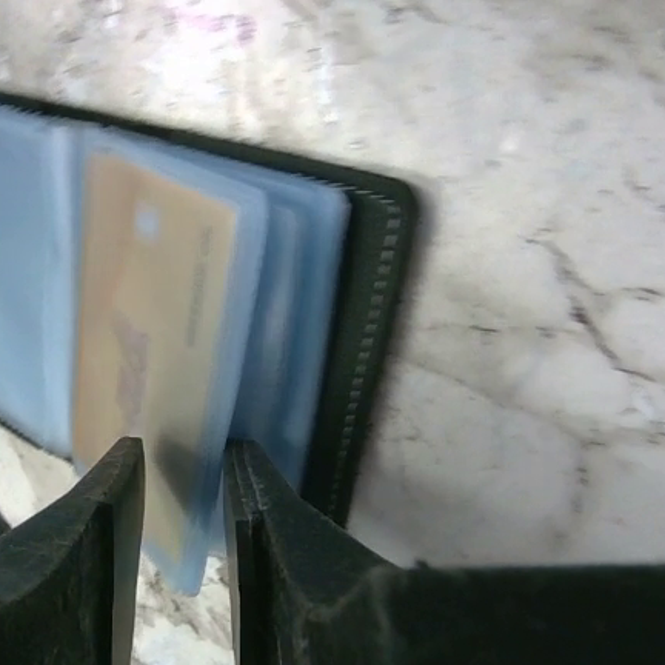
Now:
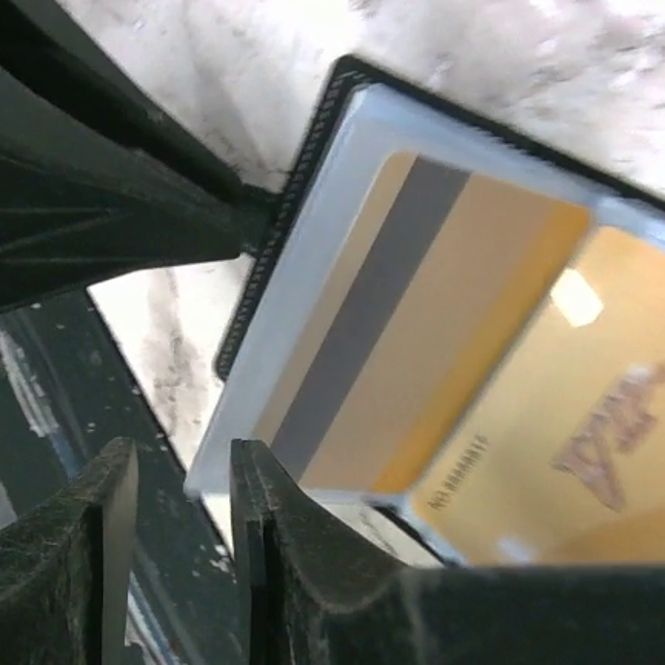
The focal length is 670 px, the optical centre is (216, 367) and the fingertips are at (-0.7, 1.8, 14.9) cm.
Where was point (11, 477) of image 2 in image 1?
out of view
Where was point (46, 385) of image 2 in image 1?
out of view
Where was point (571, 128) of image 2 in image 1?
[97, 78]
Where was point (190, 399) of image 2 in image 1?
out of view
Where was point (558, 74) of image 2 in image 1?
[71, 35]
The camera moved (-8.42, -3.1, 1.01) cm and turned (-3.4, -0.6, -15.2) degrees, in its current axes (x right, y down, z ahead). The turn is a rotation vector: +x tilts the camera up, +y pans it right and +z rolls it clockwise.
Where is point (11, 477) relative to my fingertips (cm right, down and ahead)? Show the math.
In image 1: out of view, so can't triangulate
Estimated depth ~ 33.7 cm
Right of the camera = (x - centre x) * depth / focal length = (11 - 216) * 33.7 / 670 = -10.3 cm
Down from the camera = (y - centre y) * depth / focal length = (477 - 367) * 33.7 / 670 = 5.5 cm
Offset = (right, down, depth) - fingertips = (-10.3, 5.5, 33.7) - (-0.7, 1.8, 14.9) = (-9.6, 3.7, 18.8) cm
Between the fingers? no
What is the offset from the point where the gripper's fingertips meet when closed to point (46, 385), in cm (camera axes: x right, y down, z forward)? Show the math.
In image 1: out of view, so can't triangulate
Estimated depth ~ 30.1 cm
Right of the camera = (x - centre x) * depth / focal length = (46 - 216) * 30.1 / 670 = -7.6 cm
Down from the camera = (y - centre y) * depth / focal length = (385 - 367) * 30.1 / 670 = 0.8 cm
Offset = (right, down, depth) - fingertips = (-7.6, 0.8, 30.1) - (-0.7, 1.8, 14.9) = (-6.9, -1.0, 15.2) cm
Between the fingers? no
